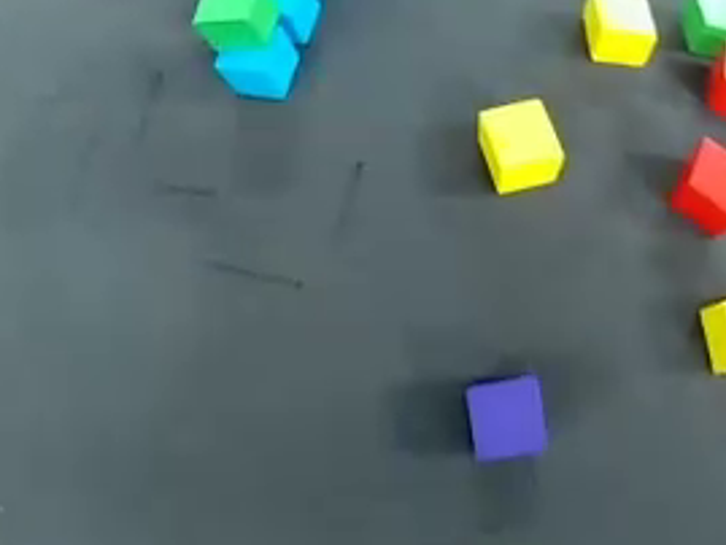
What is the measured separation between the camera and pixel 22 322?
0.294m

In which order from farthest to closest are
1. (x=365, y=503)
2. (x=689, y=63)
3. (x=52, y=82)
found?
(x=52, y=82), (x=689, y=63), (x=365, y=503)

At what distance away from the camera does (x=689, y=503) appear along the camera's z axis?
0.220 m

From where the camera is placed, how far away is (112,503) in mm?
261

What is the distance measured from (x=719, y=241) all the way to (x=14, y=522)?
418 mm

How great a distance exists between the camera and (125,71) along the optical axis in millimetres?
320

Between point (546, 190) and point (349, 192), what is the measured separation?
0.096 m

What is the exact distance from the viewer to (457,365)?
0.253 m

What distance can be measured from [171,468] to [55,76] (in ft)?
0.889

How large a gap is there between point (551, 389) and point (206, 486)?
0.172 metres

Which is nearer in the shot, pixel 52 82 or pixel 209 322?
pixel 209 322

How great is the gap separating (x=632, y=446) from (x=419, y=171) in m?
0.163

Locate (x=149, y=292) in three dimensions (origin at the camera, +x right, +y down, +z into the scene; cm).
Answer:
(-11.2, 0.9, 28.5)

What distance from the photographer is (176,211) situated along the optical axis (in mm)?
292

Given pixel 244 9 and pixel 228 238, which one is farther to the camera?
pixel 228 238

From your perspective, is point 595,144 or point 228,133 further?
point 228,133

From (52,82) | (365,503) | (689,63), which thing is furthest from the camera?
(52,82)

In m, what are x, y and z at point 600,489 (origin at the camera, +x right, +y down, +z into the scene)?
(0.112, 0.092, 0.230)

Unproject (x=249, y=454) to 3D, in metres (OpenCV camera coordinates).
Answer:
(-0.053, 0.087, 0.258)

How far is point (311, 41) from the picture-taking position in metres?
0.302

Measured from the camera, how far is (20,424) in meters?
0.279

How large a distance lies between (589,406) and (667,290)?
68 millimetres

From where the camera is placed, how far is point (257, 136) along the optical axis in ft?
0.964
